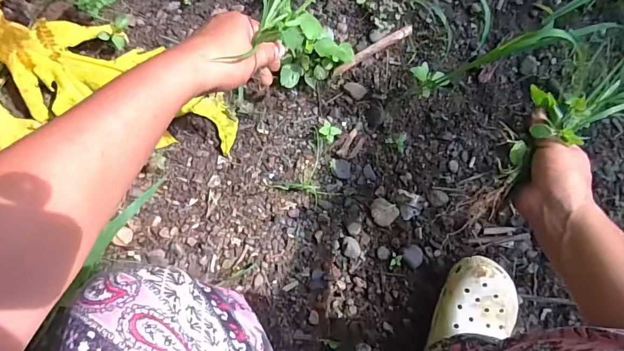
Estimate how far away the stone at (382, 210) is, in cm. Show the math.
Endpoints: (371, 203), (397, 217)
Actual size ≈ 4.6 cm
Size in pixels = √((397 - 371)² + (217 - 203)²) = 30 px
Focal length ≈ 400 px
Depth = focal length · actual size / size in pixels = 400 · 4.6 / 30 = 61.3 cm
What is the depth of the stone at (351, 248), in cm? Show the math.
Endpoints: (350, 236), (350, 258)
Actual size ≈ 3.2 cm
Size in pixels = 258 - 236 = 22 px
Depth = focal length · actual size / size in pixels = 400 · 3.2 / 22 = 58.2 cm
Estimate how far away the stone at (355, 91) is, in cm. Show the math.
Endpoints: (346, 82), (363, 98)
Actual size ≈ 3.6 cm
Size in pixels = √((363 - 346)² + (98 - 82)²) = 23 px
Depth = focal length · actual size / size in pixels = 400 · 3.6 / 23 = 62.6 cm
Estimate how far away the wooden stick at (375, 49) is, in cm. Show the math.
Endpoints: (332, 73), (412, 27)
Actual size ≈ 14.4 cm
Size in pixels = √((412 - 332)² + (73 - 27)²) = 92 px
Depth = focal length · actual size / size in pixels = 400 · 14.4 / 92 = 62.6 cm
